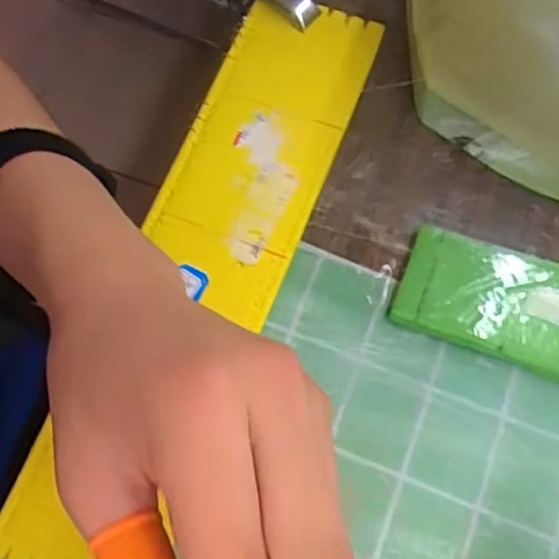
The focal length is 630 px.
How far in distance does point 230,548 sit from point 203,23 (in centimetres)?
115.5

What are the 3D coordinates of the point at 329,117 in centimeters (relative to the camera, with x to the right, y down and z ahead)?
(2.7, -9.1, 36.1)

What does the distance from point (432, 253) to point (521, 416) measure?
9.4 centimetres

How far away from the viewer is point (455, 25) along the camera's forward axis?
0.330 metres

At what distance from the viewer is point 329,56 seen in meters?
0.375

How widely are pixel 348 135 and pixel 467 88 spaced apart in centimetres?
6.8

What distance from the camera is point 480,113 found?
0.360 metres

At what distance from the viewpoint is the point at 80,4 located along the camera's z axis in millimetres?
1268

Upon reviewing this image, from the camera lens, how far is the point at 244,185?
34.7 cm

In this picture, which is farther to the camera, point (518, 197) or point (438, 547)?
point (518, 197)

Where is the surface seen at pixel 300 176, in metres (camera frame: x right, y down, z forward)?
(0.011, -0.057, 0.350)

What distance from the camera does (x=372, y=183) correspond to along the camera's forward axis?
366mm

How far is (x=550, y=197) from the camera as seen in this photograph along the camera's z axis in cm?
36.6

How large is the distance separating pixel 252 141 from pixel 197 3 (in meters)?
0.891

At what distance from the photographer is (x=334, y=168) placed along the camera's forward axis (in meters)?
0.363

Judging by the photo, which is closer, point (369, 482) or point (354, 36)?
point (369, 482)

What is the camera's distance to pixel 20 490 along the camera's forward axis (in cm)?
28.9

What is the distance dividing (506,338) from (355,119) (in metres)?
0.151

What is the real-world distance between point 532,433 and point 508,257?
90mm

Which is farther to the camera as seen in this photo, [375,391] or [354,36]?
[354,36]

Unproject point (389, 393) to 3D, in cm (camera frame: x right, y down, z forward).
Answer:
(5.6, 6.0, 32.7)
